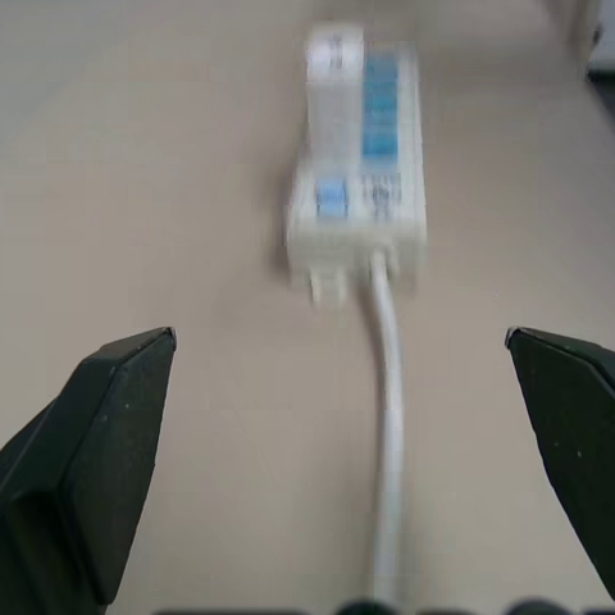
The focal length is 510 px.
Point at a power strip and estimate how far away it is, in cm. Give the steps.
Location: (359, 192)
Endpoints: (299, 166), (422, 160)
Apparent span = √((422 − 299)² + (166 − 160)²) = 123 px
True span ≈ 5.3 cm
Depth = focal length × true span / apparent span = 510 × 5.3 / 123 = 22.0 cm
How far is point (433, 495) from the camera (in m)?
0.151
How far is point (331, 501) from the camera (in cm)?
15.2
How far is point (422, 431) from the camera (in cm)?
16.6
